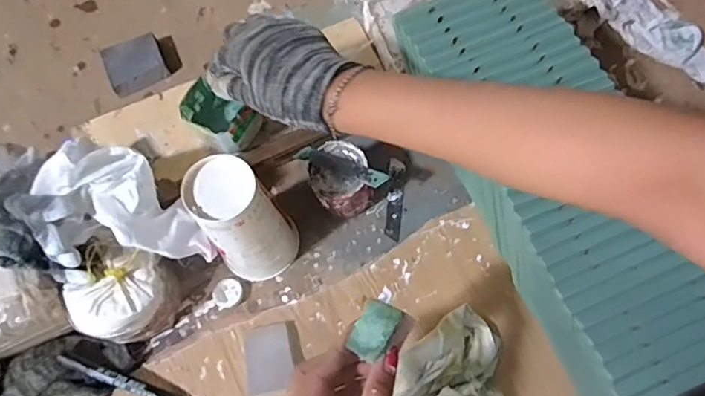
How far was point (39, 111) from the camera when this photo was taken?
70.4 centimetres

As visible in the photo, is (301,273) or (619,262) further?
(301,273)

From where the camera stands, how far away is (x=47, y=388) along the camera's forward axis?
570mm

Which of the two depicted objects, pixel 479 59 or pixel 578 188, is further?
pixel 479 59

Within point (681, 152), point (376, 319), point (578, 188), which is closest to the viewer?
point (681, 152)

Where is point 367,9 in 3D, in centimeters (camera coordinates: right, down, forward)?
(1.8, -21.7, 60.7)

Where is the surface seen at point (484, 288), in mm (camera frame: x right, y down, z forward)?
(147, 100, 577)

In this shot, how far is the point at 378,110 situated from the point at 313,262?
0.916 ft

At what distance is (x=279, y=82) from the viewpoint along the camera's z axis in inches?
16.26

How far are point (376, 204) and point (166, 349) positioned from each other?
0.28m

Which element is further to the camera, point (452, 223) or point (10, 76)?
point (10, 76)

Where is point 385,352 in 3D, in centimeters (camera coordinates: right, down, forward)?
(2.5, 11.0, 38.1)

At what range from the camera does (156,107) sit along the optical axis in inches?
24.02

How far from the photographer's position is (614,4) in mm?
643

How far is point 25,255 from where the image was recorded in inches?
20.54

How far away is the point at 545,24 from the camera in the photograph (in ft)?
1.68

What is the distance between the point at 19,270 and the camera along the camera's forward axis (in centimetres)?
53.3

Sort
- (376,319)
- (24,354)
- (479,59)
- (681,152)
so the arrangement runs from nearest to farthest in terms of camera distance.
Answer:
1. (681,152)
2. (376,319)
3. (479,59)
4. (24,354)

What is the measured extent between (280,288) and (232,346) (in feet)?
0.25

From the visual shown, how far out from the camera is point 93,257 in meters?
0.52

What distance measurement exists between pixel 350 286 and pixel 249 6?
1.343 feet

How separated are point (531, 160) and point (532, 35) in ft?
0.80

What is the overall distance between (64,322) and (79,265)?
0.257 feet
